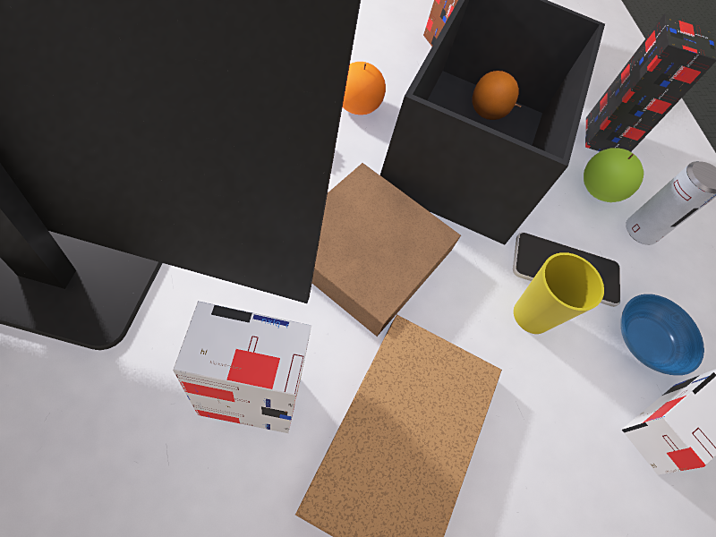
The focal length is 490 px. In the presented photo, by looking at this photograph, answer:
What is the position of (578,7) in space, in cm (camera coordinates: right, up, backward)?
(45.7, 54.0, -102.2)

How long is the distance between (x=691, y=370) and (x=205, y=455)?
0.583m

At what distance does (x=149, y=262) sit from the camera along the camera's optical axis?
0.588 m

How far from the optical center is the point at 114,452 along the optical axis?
0.495m

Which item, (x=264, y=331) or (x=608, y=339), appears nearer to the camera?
(x=264, y=331)

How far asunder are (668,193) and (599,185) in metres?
0.090

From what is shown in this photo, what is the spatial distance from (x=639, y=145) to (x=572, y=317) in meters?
0.450

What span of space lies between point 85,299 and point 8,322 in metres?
0.077

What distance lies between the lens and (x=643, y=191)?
793 millimetres

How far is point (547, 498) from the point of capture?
0.540 metres

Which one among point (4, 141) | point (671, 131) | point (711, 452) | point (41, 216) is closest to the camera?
point (4, 141)

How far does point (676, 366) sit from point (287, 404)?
1.681 ft

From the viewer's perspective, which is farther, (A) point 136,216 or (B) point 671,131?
(B) point 671,131

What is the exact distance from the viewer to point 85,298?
0.555 m

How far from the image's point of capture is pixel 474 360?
573 millimetres

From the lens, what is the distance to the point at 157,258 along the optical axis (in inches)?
19.51

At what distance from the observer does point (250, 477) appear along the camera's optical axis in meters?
0.504

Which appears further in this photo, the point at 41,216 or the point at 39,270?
the point at 39,270

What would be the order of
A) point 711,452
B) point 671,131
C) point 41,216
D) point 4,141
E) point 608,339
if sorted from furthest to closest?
point 671,131, point 608,339, point 711,452, point 41,216, point 4,141

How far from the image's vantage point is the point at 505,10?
73.1cm

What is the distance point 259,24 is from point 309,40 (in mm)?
26

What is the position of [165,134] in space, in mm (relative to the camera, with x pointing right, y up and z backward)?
(-129, 90, -331)

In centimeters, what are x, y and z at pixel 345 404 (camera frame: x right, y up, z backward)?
(-1.4, -15.2, -55.5)
